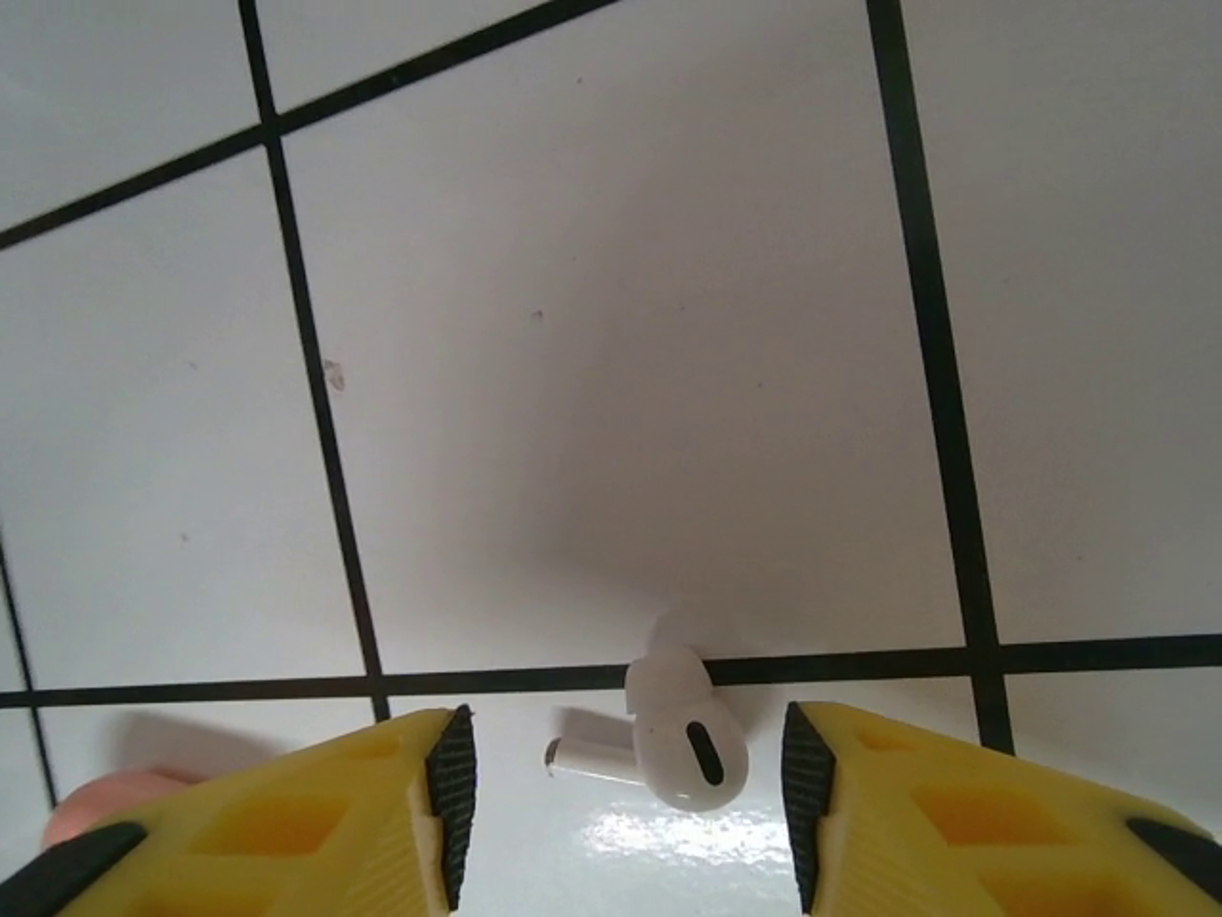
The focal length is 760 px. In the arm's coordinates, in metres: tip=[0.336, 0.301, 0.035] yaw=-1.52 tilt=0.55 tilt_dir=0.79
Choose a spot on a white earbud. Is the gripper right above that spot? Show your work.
White earbud: pixel (678, 736)
Spot straight below the gripper: (677, 689)
Gap right in the picture ≈ 0.002 m
Gap up in the picture ≈ -0.005 m
Picture right, in the arm's axes = (cos(yaw), sin(yaw)) = (cos(-1.52), sin(-1.52)) = (0.051, -0.999)
Picture up, in the arm's axes = (-sin(yaw), cos(yaw)) = (0.999, 0.051)
Move = gap right × picture right + gap up × picture up = 0.002 × (0.051, -0.999) + (-0.005) × (0.999, 0.051) = (-0.005, -0.002) m
Target = tip + move = (0.336, 0.301) + (-0.005, -0.002) = (0.331, 0.299) m
Length of the move = √((-0.005)² + (-0.002)²) = 0.005 m
Lined up (within 0.02 m)? 0.005 < 0.02, so yes
